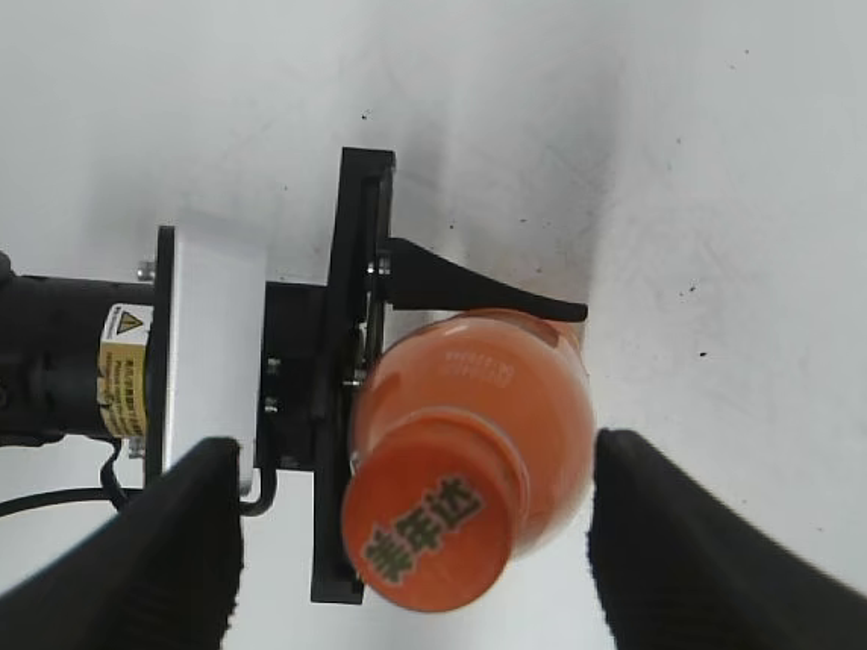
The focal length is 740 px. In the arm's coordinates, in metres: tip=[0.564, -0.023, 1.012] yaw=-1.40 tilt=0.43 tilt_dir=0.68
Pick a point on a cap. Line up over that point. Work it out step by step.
Cap: at (432, 499)
Going straight down, the gripper lands at: (420, 489)
Error right in the image ≈ 0.002 m
Error up in the image ≈ -0.001 m
Image right, in the arm's axes = (cos(yaw), sin(yaw)) = (cos(-1.40), sin(-1.40)) = (0.170, -0.985)
Image up, in the arm's axes = (-sin(yaw), cos(yaw)) = (0.985, 0.170)
Move = error right × image right + error up × image up = 0.002 × (0.170, -0.985) + (-0.001) × (0.985, 0.170) = (-0.001, -0.002) m
Goal = tip + move = (0.564, -0.023) + (-0.001, -0.002) = (0.563, -0.025) m
Distance to move = √((-0.001)² + (-0.002)²) = 0.002 m
Lined up before the move (within 0.02 m)? 0.002 < 0.02, so yes
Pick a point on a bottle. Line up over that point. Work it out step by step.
Bottle: at (473, 423)
Going straight down, the gripper lands at: (420, 489)
Error right in the image ≈ 0.007 m
Error up in the image ≈ 0.009 m
Image right, in the arm's axes = (cos(yaw), sin(yaw)) = (cos(-1.40), sin(-1.40)) = (0.170, -0.985)
Image up, in the arm's axes = (-sin(yaw), cos(yaw)) = (0.985, 0.170)
Move = error right × image right + error up × image up = 0.007 × (0.170, -0.985) + 0.009 × (0.985, 0.170) = (0.010, -0.005) m
Goal = tip + move = (0.564, -0.023) + (0.010, -0.005) = (0.574, -0.028) m
Distance to move = √(0.010² + (-0.005)²) = 0.011 m
Lined up before the move (within 0.02 m)? 0.011 < 0.02, so yes
